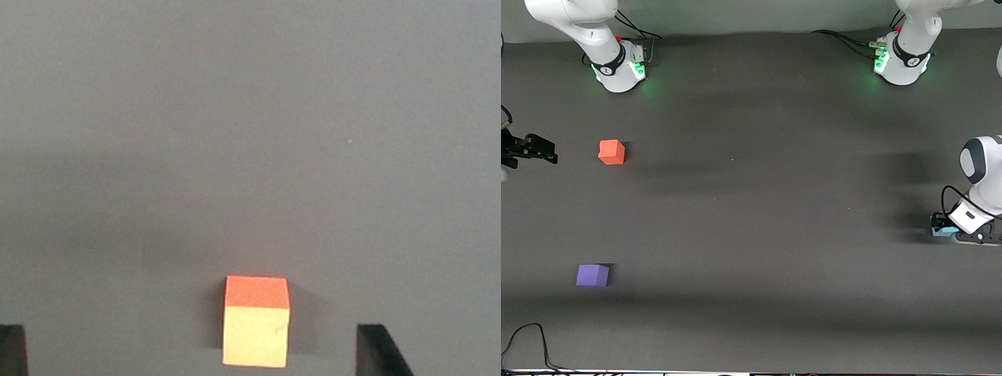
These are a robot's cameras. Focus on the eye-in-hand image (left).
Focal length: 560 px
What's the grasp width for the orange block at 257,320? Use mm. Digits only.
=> 61
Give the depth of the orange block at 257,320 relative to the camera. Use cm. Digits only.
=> 51.7
